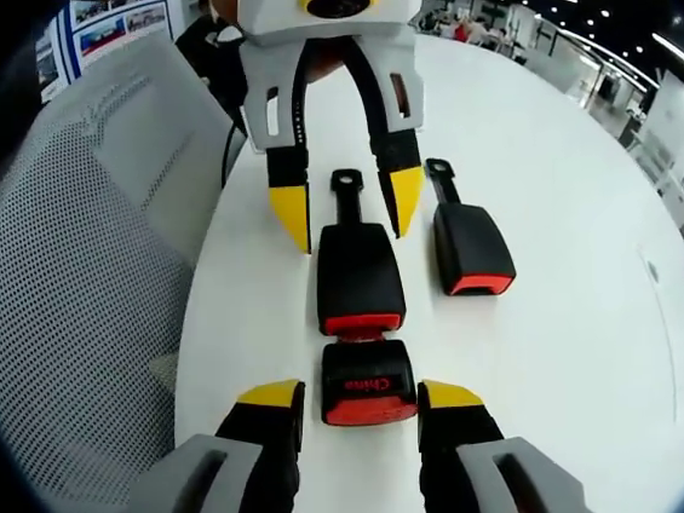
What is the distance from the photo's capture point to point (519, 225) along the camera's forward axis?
21.4 centimetres

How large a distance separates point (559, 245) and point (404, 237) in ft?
0.59

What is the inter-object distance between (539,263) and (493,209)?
0.07 meters

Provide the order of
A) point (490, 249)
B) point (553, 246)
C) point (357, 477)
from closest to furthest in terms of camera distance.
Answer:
point (357, 477) → point (490, 249) → point (553, 246)

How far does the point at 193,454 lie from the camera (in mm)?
46

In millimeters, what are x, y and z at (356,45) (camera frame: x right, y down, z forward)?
(7, -117, 107)

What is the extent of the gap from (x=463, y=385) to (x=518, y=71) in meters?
1.23

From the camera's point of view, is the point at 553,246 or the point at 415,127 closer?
the point at 415,127

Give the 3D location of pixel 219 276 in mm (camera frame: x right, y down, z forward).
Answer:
(-97, 15, 187)

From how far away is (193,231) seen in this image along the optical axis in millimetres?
220

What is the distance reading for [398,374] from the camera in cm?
11.9

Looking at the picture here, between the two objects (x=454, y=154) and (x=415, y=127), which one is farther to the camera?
(x=454, y=154)

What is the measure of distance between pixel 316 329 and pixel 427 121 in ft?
1.04

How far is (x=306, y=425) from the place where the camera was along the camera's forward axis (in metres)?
0.13

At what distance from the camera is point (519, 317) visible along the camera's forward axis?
0.16 meters

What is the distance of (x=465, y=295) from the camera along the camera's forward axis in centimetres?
17.6

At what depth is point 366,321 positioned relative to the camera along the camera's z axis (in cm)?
14.2

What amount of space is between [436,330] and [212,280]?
0.563ft

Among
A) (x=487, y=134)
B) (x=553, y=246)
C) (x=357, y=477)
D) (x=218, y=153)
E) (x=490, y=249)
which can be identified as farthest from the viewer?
(x=487, y=134)

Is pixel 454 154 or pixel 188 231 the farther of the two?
pixel 454 154

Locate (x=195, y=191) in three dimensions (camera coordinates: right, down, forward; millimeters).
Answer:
(-151, -67, 228)

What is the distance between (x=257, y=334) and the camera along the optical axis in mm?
163

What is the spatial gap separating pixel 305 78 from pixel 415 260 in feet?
0.49
